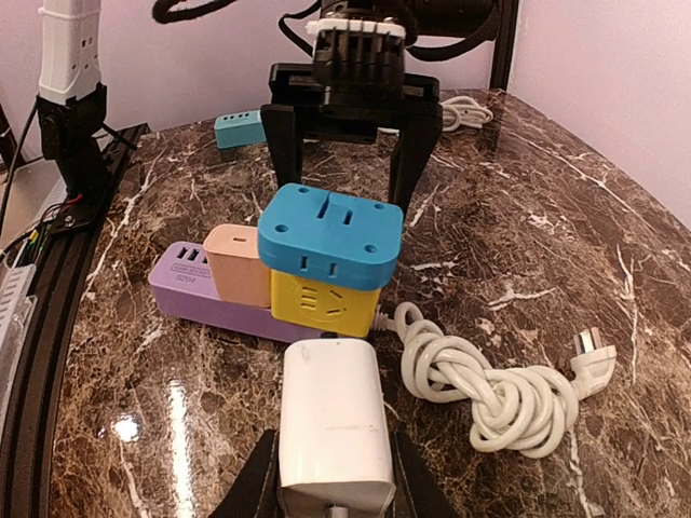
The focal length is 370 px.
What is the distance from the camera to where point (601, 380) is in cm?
18.9

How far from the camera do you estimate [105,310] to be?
0.278 metres

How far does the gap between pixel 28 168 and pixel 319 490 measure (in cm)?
75.3

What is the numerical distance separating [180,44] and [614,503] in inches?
30.16

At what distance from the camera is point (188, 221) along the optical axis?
1.185ft

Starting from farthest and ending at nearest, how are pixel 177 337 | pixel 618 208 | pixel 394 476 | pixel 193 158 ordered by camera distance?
pixel 193 158 > pixel 618 208 > pixel 177 337 > pixel 394 476

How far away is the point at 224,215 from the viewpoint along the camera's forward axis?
36.6 centimetres

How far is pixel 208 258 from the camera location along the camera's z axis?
0.205 meters

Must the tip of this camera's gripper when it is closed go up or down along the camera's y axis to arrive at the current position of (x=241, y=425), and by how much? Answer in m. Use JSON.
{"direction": "down", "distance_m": 0.051}

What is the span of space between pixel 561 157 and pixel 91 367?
1.976ft

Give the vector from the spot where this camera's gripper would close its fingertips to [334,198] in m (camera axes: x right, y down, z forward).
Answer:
(-0.001, -0.083, 0.091)

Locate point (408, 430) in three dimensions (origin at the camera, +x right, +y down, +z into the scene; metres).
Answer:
(0.045, 0.103, 0.206)

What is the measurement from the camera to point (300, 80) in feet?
0.652

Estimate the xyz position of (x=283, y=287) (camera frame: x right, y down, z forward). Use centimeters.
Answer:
(-2.6, 1.4, 18.3)

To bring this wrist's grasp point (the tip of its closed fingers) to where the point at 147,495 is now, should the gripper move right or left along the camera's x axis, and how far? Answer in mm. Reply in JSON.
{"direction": "left", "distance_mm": 114}

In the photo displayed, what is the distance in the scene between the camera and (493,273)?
29.4 centimetres

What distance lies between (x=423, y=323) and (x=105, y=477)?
23.2 cm

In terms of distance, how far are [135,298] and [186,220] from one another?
0.353ft

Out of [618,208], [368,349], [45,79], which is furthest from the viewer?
[618,208]

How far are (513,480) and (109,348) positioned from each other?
300 mm

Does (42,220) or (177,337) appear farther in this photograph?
(42,220)

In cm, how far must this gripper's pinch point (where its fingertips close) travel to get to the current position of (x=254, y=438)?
13.4

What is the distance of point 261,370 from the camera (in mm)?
239

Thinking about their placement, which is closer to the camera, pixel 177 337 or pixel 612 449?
pixel 612 449

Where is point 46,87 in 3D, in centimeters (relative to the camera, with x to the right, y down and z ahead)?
(-31.4, -18.8, 28.8)

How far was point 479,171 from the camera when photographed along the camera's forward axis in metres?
0.414
